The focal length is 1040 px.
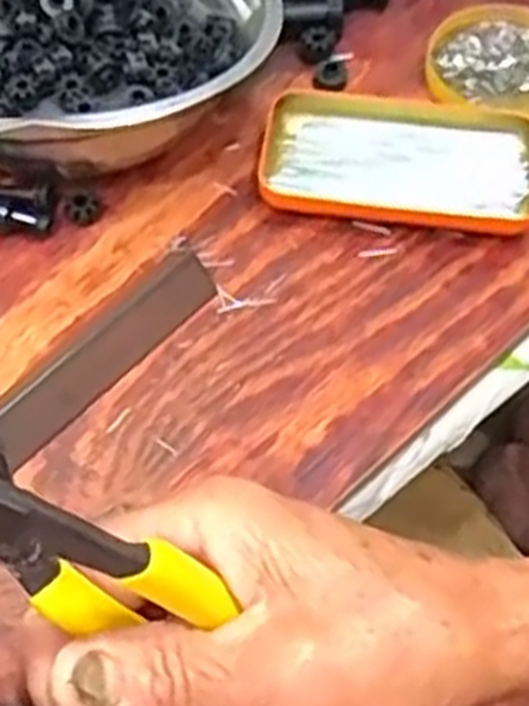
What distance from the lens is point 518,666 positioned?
0.256 metres

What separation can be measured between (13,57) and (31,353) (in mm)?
196

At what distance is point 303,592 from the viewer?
24.7cm

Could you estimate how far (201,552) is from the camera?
25.3cm

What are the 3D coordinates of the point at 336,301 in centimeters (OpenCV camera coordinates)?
(3.6, -2.5, 53.8)

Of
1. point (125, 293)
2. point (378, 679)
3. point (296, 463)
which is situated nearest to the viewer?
point (378, 679)

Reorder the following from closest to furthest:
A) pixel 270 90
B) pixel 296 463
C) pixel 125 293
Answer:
pixel 296 463
pixel 125 293
pixel 270 90

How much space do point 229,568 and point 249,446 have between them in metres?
0.238

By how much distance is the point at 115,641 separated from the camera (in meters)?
0.248

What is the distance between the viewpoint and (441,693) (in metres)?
0.245

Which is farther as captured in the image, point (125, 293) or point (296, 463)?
point (125, 293)

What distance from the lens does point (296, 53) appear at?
64.0cm

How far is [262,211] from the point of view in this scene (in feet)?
1.876

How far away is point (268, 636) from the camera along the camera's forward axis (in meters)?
0.240

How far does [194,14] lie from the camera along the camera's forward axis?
2.037ft

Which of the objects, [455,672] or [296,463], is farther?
[296,463]

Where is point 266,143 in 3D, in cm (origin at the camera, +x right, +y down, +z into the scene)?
(0.0, -11.2, 58.2)

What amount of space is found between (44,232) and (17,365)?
0.265ft

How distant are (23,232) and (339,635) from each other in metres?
0.367

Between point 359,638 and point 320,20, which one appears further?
point 320,20

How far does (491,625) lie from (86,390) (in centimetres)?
28.4

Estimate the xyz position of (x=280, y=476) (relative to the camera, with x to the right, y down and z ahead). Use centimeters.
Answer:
(0.8, 5.7, 48.6)

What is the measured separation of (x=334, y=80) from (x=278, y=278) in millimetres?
142
